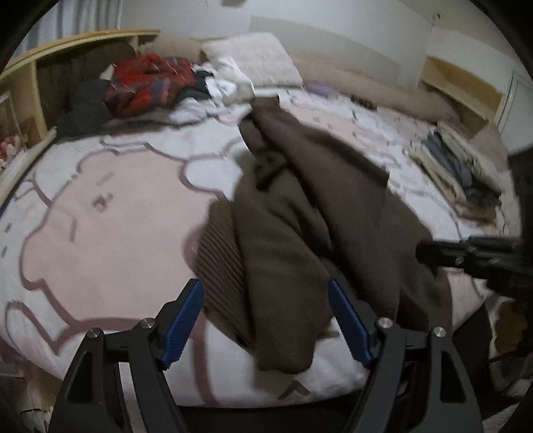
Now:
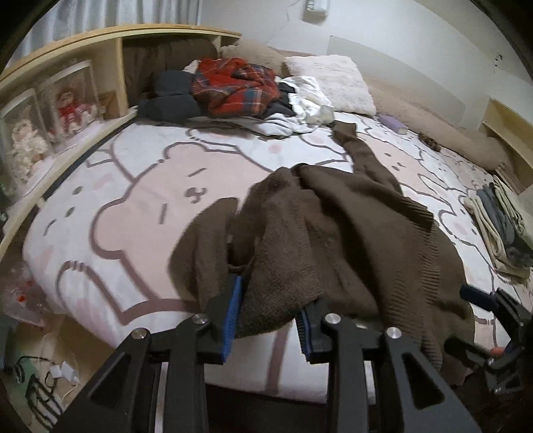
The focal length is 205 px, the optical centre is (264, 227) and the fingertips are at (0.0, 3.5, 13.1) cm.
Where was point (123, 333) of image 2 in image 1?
[60, 362]
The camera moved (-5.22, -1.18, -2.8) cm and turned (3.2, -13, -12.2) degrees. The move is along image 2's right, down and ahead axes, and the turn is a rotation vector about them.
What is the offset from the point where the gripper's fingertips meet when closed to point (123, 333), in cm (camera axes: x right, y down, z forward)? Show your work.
Match in image 1: (60, 362)
Lens distortion: too large to triangulate
Depth ≈ 14.0 cm
Right of the camera ≈ -13.3 cm
Down from the camera ≈ 10.0 cm
Offset = (right, down, depth) - fingertips = (-13.3, 10.0, 14.0) - (0.0, 3.5, 13.1) = (-13.3, 6.5, 0.9) cm
Is that point where the fingertips would close? no
